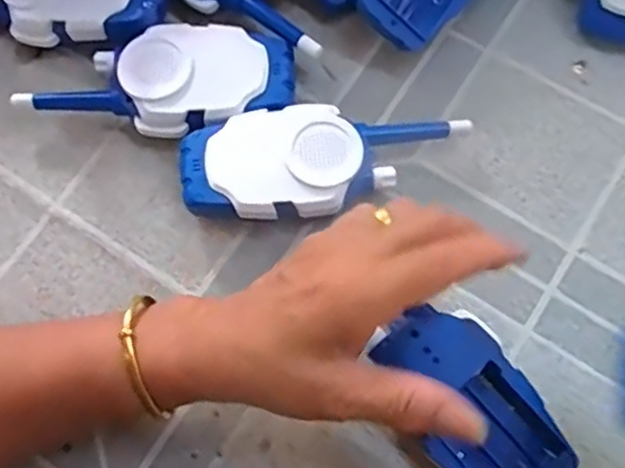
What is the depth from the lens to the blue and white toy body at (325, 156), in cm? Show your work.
Edge pixels: (189, 134), (469, 132)
Real size across the line of sight ≈ 16.2 cm
Size in the image = sqrt((469 - 189)^2 + (134 - 132)^2) = 280 px
Focal length ≈ 630 px
Depth = focal length * real size / size in the image = 630 * 16.2 / 280 = 36.5 cm
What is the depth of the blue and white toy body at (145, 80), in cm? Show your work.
Edge pixels: (12, 96), (294, 94)
Real size across the line of sight ≈ 17.5 cm
Size in the image = sqrt((294 - 12)^2 + (96 - 94)^2) = 282 px
Depth = focal length * real size / size in the image = 630 * 17.5 / 282 = 39.1 cm
